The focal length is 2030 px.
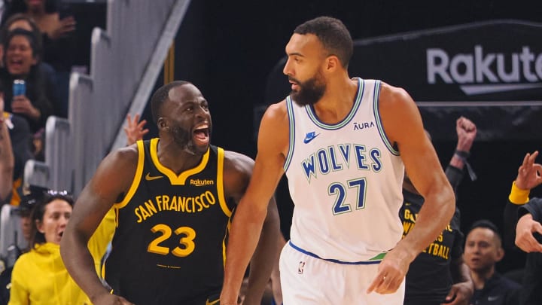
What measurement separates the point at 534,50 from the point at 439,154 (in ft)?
9.76

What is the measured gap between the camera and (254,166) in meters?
9.69

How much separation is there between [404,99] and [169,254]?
5.17 feet

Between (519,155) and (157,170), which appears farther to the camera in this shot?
(519,155)

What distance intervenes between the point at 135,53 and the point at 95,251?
474cm

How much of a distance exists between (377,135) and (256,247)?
136 centimetres

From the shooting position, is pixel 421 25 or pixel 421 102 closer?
pixel 421 102

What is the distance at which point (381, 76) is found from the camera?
1516 cm

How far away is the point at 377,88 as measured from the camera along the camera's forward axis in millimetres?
9305

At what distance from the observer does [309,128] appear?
9.28 m

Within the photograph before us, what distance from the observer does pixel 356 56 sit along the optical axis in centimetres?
1527

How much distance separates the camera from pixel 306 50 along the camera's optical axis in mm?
9211

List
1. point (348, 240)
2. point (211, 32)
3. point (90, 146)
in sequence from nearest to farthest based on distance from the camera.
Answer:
point (348, 240), point (90, 146), point (211, 32)

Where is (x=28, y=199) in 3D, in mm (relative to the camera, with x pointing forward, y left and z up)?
(13945, 1665, -320)

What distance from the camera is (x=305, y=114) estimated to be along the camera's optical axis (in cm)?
936

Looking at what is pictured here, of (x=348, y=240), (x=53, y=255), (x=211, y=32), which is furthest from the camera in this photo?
(x=211, y=32)

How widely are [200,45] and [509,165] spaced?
3.06 meters

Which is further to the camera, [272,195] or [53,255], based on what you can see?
[53,255]

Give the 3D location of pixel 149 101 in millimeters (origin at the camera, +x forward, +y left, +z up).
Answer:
(16828, 1006, 424)

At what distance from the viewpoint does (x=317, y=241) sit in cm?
934

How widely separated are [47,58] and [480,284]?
506 centimetres

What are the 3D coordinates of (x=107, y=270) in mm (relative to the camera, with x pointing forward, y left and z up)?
(10141, 816, -589)

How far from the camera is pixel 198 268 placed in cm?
1003
